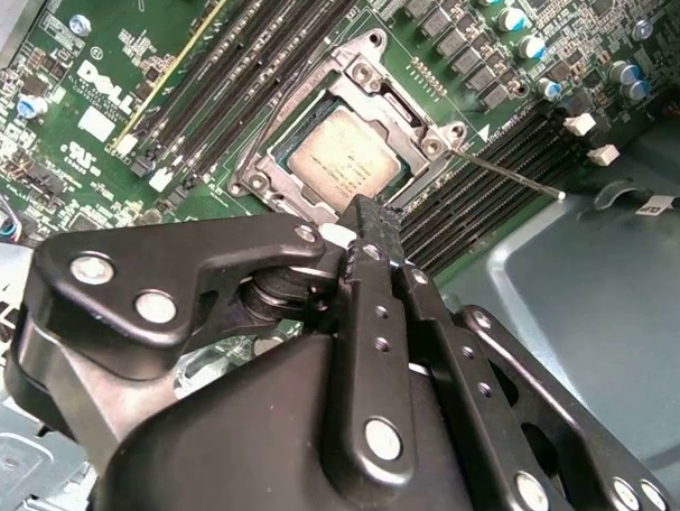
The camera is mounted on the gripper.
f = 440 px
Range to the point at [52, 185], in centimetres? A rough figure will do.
22 cm.
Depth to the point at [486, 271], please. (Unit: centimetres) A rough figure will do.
23 cm.
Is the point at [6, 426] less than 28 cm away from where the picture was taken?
Yep.
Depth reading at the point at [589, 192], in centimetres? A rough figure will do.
22 cm.
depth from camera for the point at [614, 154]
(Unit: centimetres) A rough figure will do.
19 cm.
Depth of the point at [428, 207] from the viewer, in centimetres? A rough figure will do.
22 cm.
